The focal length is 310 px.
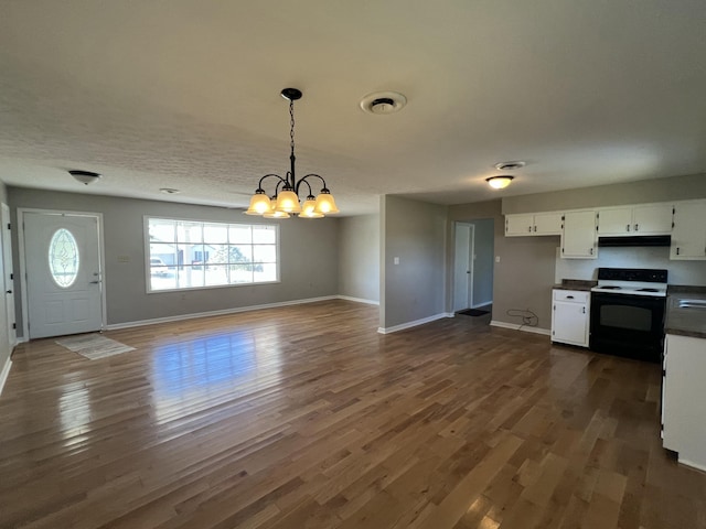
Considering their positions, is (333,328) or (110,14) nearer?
(110,14)

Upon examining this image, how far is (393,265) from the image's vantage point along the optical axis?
5805mm

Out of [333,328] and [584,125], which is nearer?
[584,125]

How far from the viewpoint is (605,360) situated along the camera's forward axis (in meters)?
4.22

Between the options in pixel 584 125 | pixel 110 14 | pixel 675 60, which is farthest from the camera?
pixel 584 125

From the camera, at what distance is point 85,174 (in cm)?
393

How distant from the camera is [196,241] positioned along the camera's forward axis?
23.2 ft

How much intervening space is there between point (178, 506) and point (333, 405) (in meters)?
1.47

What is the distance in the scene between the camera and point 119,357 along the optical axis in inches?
173

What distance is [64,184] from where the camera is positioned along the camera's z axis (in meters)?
4.82

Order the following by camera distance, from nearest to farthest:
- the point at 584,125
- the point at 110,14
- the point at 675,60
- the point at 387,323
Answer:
the point at 110,14, the point at 675,60, the point at 584,125, the point at 387,323

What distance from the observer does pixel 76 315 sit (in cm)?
557

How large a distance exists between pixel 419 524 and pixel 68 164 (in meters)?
4.88

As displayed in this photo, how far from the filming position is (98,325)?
18.9ft

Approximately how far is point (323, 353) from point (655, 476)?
11.5ft

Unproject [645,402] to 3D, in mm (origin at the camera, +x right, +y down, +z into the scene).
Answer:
(2884, 1363, 3072)

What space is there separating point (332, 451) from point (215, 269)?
6.03m

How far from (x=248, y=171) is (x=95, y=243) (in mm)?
3950

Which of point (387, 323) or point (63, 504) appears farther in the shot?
point (387, 323)

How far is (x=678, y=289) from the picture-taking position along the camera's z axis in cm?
424

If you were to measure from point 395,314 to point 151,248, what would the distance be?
5136 mm

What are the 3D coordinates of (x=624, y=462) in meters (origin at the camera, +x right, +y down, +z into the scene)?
(1.93, 1.41, 2.21)

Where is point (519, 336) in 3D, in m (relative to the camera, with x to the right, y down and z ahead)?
(2.86, 1.25, 5.38)
